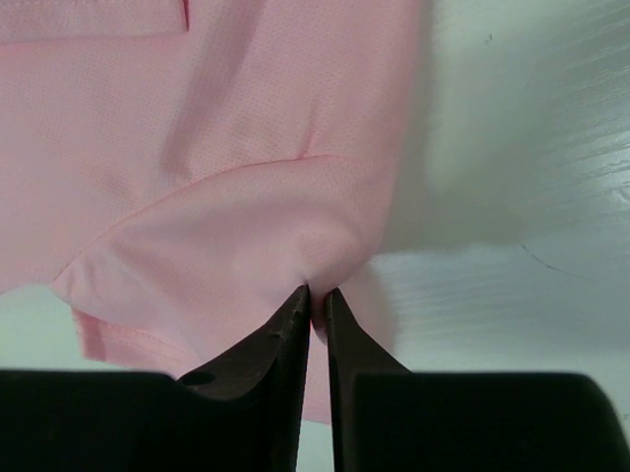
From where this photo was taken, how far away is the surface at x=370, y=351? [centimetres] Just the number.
9.2
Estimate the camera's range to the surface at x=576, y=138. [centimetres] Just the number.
11.8
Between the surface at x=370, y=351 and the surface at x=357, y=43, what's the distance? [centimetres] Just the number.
8.0
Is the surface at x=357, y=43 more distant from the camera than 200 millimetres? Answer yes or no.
no
